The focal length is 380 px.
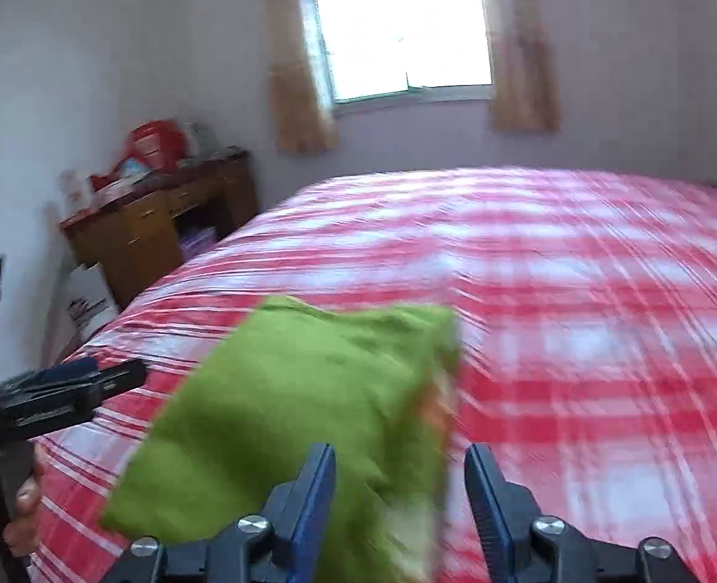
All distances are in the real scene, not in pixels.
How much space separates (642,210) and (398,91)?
1.574 m

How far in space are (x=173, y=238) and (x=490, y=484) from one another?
1.870m

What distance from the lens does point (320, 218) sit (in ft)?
2.409

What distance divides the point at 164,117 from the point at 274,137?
2.639 feet

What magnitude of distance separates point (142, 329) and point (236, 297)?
138 mm

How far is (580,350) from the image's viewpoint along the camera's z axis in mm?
254

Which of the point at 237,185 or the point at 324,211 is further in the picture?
the point at 237,185

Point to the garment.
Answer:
(296, 417)

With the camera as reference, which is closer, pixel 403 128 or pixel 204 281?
pixel 204 281

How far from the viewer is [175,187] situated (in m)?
1.678

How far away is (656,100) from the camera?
1255mm

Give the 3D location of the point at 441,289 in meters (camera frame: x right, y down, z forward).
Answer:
(0.085, -0.003, 0.384)

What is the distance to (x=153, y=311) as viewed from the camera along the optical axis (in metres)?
0.480

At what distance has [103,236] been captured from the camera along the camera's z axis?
4.714ft

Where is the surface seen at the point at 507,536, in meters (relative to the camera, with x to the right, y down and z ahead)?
(0.031, 0.051, 0.063)

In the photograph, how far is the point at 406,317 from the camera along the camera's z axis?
299mm

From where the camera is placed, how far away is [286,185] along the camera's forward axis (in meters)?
2.210

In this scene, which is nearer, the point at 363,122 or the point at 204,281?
the point at 204,281
